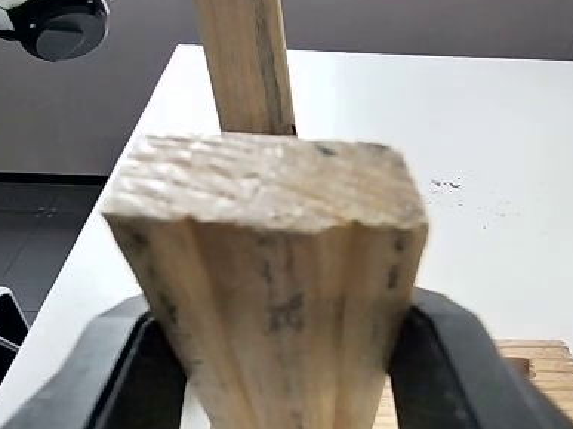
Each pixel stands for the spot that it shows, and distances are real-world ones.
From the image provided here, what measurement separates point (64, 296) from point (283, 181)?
0.330 meters

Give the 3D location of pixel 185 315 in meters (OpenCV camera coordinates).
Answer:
(-0.016, 0.016, 0.072)

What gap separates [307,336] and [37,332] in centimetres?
30.7

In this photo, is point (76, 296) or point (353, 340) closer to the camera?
point (353, 340)

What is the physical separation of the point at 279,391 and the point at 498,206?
433 mm

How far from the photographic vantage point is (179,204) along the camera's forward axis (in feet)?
0.203

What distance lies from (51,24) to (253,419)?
39.9cm

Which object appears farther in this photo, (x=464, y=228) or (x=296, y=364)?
(x=464, y=228)

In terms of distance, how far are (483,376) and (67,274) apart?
364mm

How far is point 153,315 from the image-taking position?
0.242ft

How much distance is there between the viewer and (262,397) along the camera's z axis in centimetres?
8.7

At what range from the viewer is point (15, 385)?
27.9 cm

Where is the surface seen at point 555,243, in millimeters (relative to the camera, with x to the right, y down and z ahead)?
(249, 27, 407)

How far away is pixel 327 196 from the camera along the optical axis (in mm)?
64

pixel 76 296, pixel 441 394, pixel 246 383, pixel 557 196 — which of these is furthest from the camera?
pixel 557 196

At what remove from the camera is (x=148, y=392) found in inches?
2.73

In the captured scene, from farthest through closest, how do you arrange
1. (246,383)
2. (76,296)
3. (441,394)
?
(76,296) → (246,383) → (441,394)

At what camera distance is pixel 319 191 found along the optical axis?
6.5 cm

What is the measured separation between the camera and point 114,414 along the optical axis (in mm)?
59

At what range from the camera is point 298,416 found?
0.091m

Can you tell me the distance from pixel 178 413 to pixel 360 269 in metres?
0.044

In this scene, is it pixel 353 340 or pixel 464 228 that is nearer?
pixel 353 340

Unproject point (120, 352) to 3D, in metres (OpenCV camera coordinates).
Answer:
(-0.025, 0.021, 0.066)
